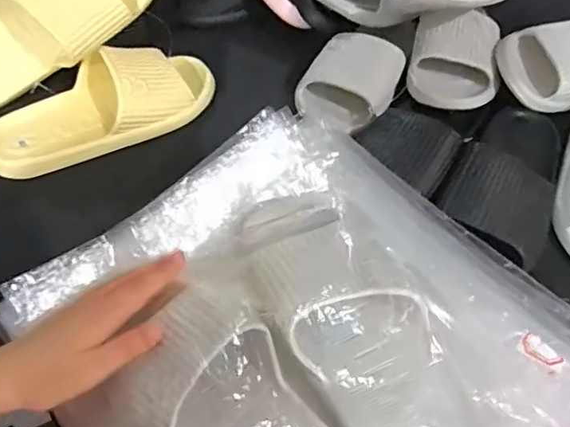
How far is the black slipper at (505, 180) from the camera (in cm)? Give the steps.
Opposite edges: (548, 117), (480, 238)
Physical size parallel to the image plane ≈ 14.9 cm
Size in pixels = √((548 - 480)² + (238 - 117)²) = 139 px
Focal length ≈ 550 px
Distance = focal length × physical size / size in pixels = 550 × 14.9 / 139 = 59.0 cm
